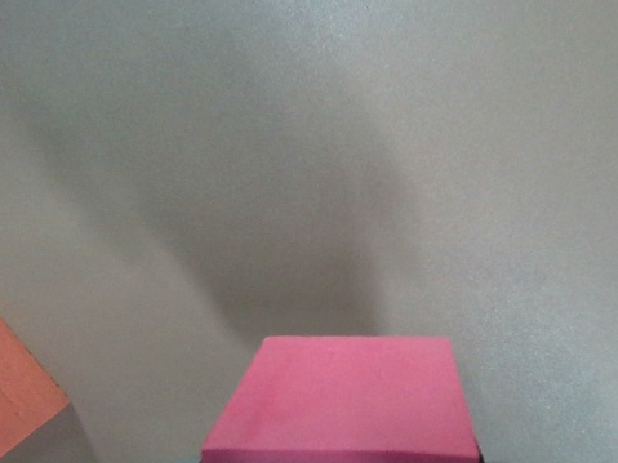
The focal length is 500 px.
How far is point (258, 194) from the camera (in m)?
0.22
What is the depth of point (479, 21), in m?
0.20
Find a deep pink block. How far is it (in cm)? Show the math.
Position in the image: (341, 455)
Edges: (203, 450), (478, 450)
Span in the image = 478 − 203 = 275 px
Actual span ≈ 6.2 cm
Distance from the camera = focal length × actual span ÷ span in the image = 500 × 6.2 ÷ 275 = 11.3 cm
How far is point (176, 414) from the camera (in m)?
0.24
